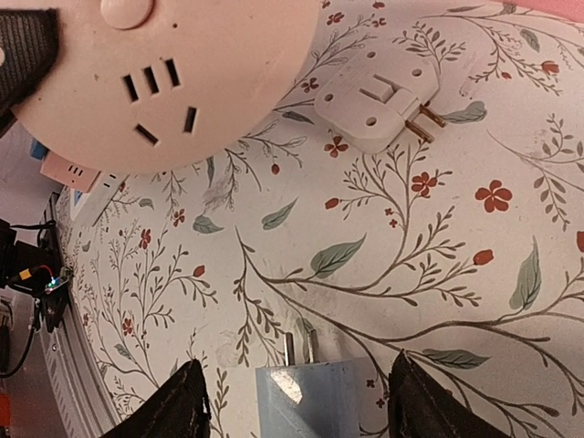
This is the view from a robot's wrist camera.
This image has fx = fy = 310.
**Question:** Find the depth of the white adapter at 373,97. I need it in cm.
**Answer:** 15.8 centimetres

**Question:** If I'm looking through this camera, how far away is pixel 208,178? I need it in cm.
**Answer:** 22.8 centimetres

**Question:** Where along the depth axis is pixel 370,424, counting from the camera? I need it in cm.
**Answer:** 11.5 centimetres

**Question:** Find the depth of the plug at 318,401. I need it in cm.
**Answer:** 10.7 centimetres

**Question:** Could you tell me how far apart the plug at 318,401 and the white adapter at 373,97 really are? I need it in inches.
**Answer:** 5.9 inches

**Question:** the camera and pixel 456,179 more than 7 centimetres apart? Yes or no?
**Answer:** yes

